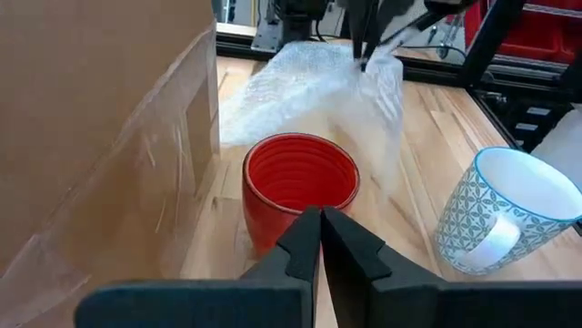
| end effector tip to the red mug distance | 16 centimetres |
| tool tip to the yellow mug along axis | Not in the image |
